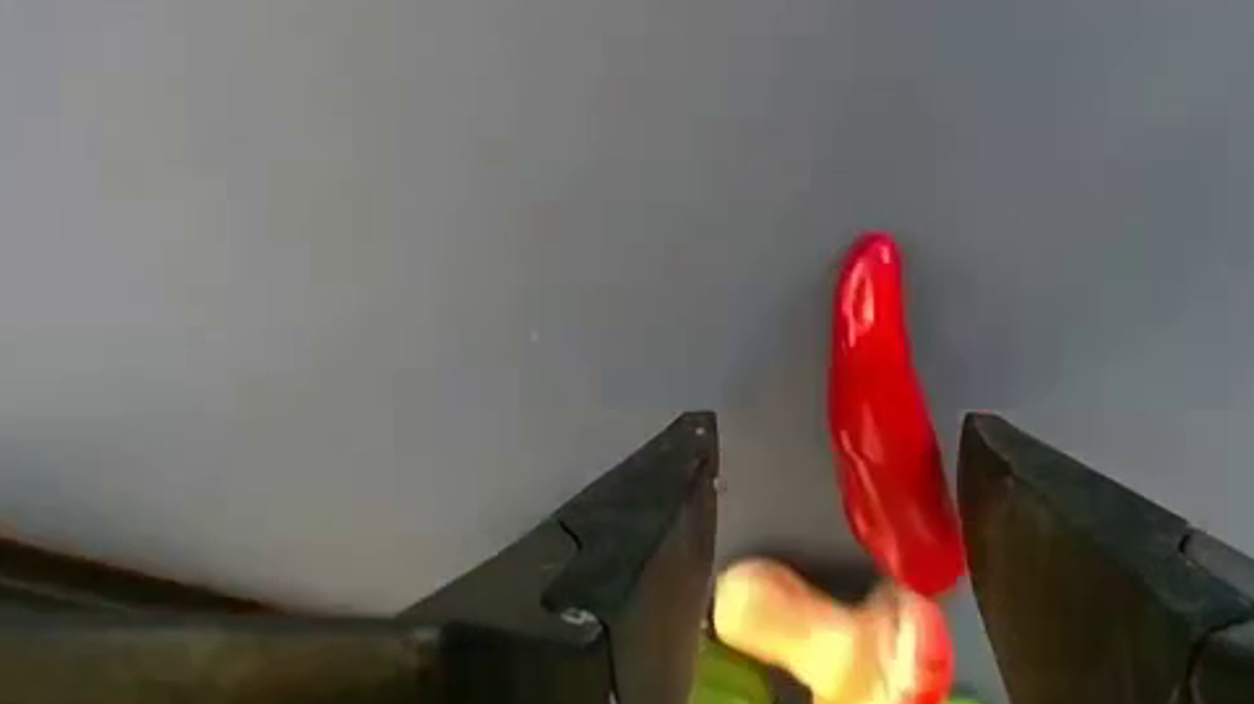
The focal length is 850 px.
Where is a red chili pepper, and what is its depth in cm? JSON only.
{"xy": [892, 481], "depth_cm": 10.5}
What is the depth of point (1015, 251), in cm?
10.4
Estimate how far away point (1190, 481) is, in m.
0.129
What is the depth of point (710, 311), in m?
0.109
